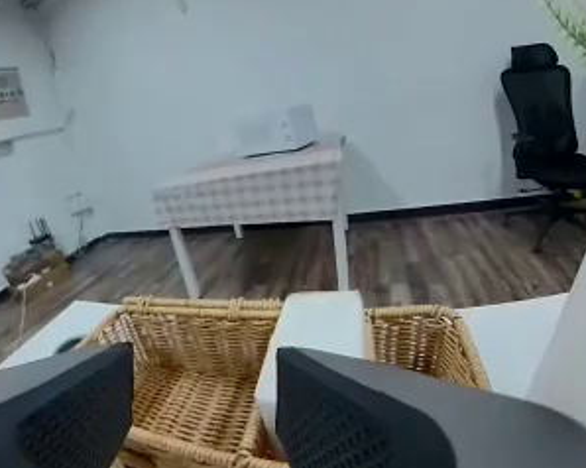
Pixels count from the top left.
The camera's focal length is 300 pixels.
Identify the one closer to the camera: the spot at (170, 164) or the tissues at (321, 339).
tissues at (321, 339)
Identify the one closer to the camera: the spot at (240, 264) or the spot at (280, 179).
spot at (280, 179)
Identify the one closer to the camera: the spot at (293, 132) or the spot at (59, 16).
spot at (293, 132)
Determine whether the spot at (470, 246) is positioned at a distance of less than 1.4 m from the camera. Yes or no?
No.
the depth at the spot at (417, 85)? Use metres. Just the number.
1.92
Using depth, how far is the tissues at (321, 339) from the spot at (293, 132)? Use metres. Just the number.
1.51
